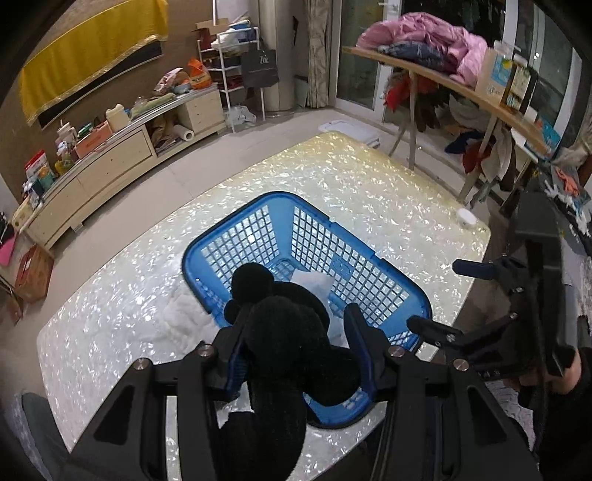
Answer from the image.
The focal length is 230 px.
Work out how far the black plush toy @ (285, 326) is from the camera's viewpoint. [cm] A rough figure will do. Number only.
8
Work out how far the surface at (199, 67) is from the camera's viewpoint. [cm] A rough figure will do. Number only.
105
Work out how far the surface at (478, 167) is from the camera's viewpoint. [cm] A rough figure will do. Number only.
60
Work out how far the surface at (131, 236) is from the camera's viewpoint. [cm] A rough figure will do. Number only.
98
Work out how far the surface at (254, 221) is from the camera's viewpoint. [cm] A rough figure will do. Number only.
31
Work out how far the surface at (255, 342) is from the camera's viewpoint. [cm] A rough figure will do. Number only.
8
